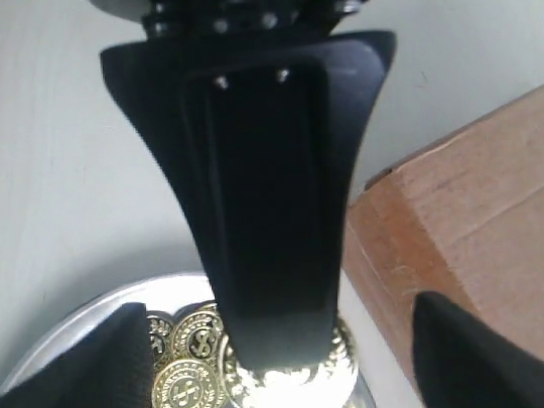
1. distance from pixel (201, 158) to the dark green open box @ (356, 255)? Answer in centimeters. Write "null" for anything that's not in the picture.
null
2. Point to a brown box. Write "null" for anything that's not in the picture.
(497, 225)
